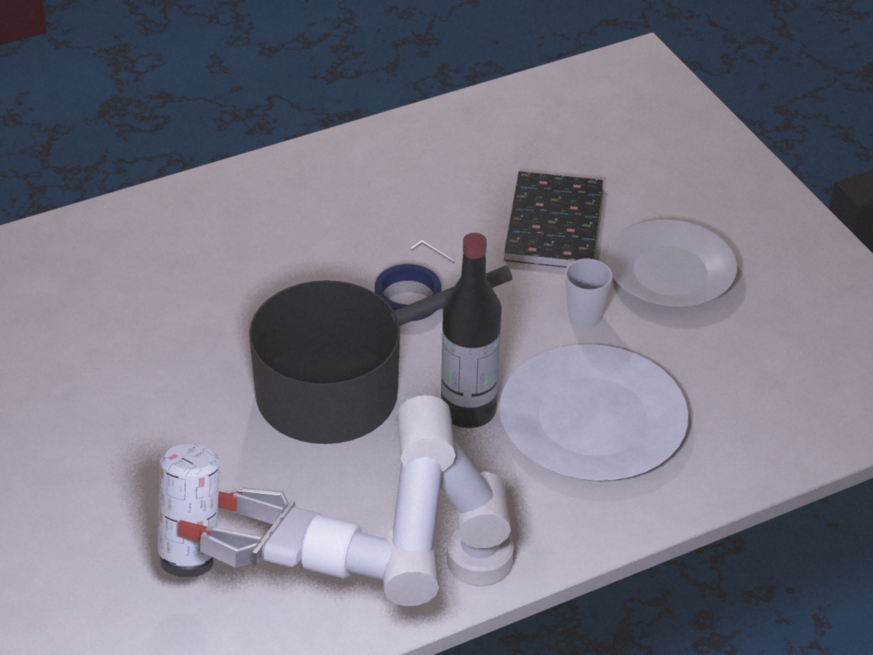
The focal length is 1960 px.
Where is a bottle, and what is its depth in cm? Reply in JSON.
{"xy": [471, 340], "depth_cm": 251.2}
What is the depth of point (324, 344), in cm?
273.1
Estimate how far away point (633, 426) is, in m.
2.627
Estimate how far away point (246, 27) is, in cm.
435.2
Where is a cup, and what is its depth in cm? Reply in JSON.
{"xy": [586, 291], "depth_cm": 270.7}
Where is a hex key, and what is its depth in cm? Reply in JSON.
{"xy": [433, 249], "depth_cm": 288.0}
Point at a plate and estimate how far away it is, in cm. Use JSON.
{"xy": [671, 263], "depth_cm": 286.5}
